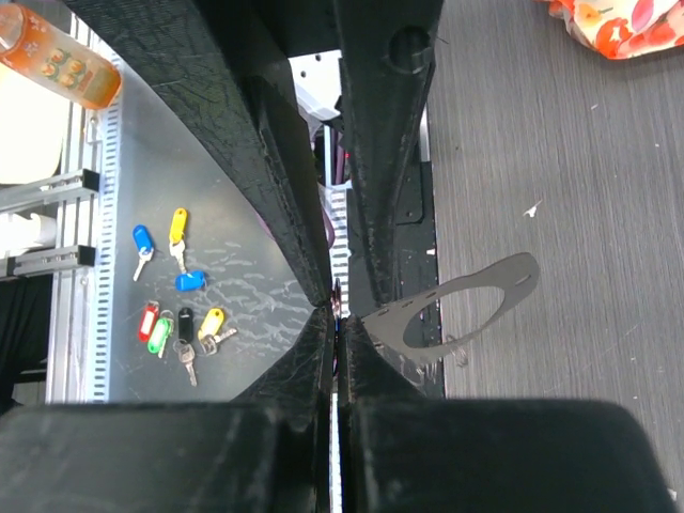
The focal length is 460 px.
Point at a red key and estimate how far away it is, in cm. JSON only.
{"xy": [153, 310], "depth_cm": 62.4}
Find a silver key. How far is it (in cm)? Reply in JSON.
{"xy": [146, 255], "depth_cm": 64.3}
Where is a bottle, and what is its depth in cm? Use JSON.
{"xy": [27, 43], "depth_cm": 57.9}
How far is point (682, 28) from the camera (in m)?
0.418
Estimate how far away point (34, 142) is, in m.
1.326
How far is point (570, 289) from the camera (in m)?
0.450
